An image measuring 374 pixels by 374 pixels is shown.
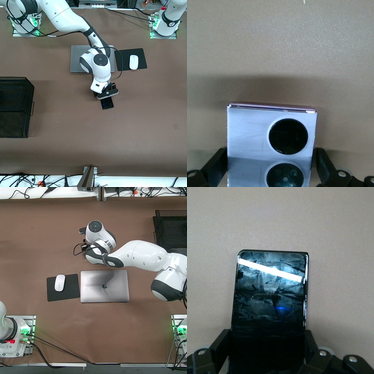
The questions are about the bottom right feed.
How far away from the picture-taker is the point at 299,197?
6.58 inches

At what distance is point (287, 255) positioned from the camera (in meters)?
0.148

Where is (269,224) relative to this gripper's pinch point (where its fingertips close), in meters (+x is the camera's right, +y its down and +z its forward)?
(0.002, -0.122, 0.002)

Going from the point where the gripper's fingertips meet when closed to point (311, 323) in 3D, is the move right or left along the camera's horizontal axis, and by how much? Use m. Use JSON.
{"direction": "right", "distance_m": 0.045}

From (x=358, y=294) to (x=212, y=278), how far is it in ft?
0.505

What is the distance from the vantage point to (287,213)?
0.165m

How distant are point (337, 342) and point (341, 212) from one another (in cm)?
13.7

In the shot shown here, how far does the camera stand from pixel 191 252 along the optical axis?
164mm

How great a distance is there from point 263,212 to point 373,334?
0.171 m

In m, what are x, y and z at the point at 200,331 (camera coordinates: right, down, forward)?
(-0.083, 0.053, 0.154)

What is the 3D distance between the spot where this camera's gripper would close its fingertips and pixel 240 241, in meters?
0.108

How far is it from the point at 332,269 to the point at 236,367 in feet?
0.436

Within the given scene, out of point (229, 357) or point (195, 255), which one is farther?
point (195, 255)

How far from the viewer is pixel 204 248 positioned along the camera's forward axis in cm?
16.4

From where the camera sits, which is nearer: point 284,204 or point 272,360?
point 272,360

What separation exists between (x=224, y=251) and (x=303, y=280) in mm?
90

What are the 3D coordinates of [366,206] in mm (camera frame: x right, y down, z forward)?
(94, -80, 164)

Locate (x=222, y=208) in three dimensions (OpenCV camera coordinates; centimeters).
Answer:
(-6.6, -8.1, 16.8)

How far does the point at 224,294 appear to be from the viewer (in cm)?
15.8

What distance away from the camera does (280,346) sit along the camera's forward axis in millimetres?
137

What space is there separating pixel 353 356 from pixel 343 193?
16.2cm

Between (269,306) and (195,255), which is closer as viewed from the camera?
(269,306)

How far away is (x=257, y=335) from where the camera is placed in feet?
0.455

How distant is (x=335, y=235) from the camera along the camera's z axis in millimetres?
161
